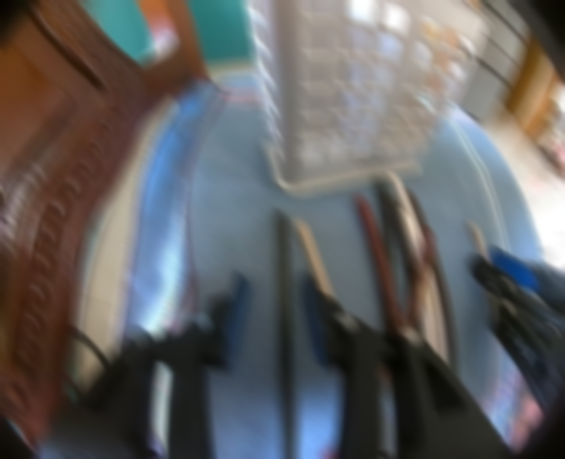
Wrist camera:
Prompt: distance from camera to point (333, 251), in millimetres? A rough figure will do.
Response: Around 126 mm.

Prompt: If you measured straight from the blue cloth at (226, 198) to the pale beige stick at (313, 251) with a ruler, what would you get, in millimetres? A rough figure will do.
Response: Around 66 mm.

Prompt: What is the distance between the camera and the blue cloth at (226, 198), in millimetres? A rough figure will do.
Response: Around 142 mm.

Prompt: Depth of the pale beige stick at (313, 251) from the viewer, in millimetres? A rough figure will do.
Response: Around 123 mm.

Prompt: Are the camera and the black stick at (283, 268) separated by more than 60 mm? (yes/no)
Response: Yes.

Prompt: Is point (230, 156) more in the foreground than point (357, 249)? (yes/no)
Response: No.

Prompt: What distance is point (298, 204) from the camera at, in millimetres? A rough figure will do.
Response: Around 141 mm.

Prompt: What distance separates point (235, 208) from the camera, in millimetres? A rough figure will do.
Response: Around 138 mm.

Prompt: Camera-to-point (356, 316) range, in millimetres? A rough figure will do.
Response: Around 108 mm.

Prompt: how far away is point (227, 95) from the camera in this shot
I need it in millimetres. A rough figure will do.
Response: Around 196 mm.

